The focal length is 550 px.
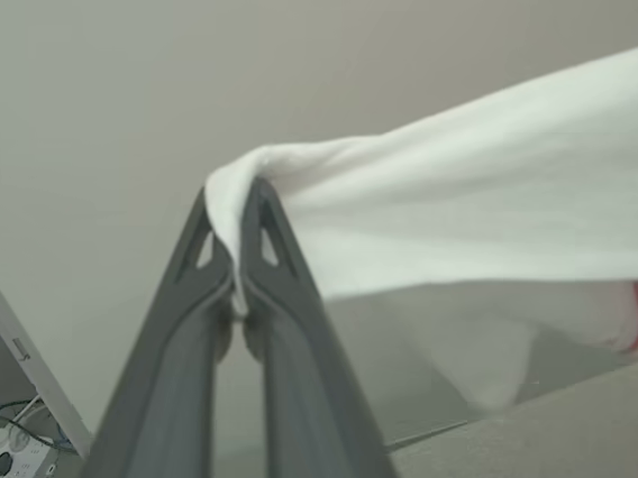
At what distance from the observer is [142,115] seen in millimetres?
438

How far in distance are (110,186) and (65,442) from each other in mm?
771

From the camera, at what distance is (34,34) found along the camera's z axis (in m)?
0.372

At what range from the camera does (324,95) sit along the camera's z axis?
47.0 centimetres

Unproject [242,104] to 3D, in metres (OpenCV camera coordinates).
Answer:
(-0.065, -0.114, 0.457)

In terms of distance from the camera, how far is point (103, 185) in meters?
0.470

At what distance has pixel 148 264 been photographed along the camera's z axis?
1.766 ft

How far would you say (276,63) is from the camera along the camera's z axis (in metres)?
0.441

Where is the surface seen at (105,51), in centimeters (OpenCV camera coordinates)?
(-16.6, -14.7, 39.6)

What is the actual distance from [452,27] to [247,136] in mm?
193

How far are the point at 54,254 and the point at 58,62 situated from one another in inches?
7.72

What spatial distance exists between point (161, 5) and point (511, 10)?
289 mm

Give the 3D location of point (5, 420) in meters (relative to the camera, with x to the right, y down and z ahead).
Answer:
(-0.637, 0.377, 1.077)

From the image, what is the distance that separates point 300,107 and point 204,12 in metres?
0.117

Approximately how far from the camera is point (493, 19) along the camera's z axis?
1.537ft

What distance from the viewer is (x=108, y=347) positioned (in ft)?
1.943

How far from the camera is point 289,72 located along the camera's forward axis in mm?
449

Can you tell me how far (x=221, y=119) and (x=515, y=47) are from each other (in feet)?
0.851
